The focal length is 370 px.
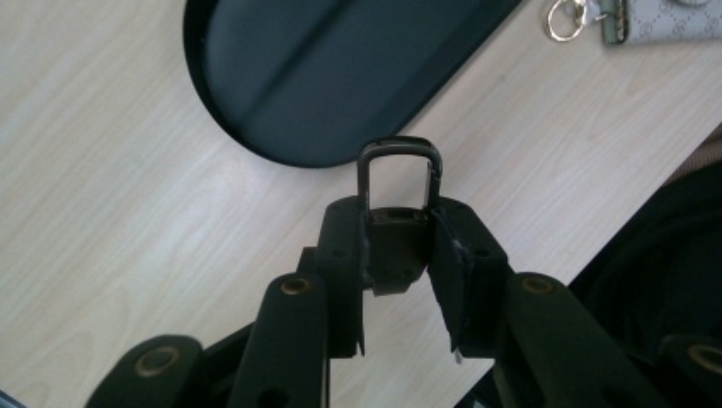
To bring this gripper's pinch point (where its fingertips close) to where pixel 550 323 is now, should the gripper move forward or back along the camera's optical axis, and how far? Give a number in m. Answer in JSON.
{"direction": "back", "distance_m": 0.053}

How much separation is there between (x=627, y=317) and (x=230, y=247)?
35.0cm

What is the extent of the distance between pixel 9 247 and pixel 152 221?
0.315ft

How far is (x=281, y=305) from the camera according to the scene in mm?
66

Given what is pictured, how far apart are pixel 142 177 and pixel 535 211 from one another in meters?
0.284

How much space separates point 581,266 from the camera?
0.939 feet

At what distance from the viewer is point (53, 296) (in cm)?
25.7

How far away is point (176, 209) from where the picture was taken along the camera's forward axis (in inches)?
10.10

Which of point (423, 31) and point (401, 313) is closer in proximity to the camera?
point (423, 31)

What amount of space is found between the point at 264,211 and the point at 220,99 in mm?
81

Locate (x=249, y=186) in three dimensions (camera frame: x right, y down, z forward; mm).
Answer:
(-78, -13, 258)

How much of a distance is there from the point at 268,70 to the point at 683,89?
1.003ft

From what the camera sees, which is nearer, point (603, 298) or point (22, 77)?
point (22, 77)

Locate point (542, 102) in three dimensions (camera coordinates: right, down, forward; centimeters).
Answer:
(13.2, -7.4, 26.8)

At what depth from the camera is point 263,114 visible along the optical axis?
252 millimetres

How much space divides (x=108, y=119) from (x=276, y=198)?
0.401 ft

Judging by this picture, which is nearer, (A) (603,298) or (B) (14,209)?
(B) (14,209)

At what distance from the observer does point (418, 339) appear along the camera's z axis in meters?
0.284

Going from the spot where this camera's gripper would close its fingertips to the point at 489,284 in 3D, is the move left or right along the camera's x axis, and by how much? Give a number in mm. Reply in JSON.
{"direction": "right", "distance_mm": 17}

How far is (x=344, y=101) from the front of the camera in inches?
10.06

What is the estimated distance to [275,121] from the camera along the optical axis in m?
0.253

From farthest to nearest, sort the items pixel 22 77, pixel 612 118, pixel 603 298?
pixel 603 298, pixel 612 118, pixel 22 77

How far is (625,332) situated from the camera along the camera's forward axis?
0.333m

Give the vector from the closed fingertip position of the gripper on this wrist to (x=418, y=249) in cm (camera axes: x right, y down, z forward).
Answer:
(0.7, 0.6, -0.4)

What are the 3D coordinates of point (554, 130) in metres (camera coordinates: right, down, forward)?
(0.142, -0.055, 0.271)

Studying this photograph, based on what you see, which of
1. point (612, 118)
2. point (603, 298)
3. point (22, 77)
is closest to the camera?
point (22, 77)

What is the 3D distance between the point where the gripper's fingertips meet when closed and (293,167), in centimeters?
16.0
